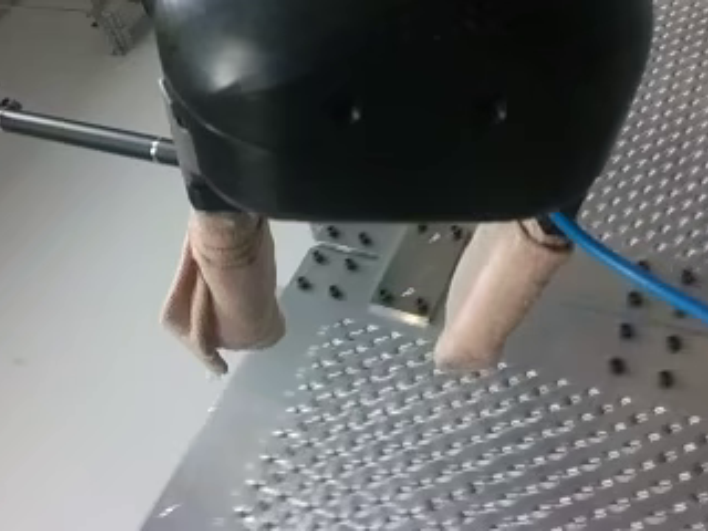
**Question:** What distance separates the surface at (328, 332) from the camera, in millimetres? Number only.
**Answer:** 518

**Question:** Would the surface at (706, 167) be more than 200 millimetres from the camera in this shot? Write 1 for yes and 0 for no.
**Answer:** 1

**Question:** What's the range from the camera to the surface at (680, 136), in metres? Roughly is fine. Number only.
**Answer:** 0.60

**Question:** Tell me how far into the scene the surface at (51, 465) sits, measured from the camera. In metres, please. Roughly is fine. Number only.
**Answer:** 1.26

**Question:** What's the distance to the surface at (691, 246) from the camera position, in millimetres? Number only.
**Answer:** 521

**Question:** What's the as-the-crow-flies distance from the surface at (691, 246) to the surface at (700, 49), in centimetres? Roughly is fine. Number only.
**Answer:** 25

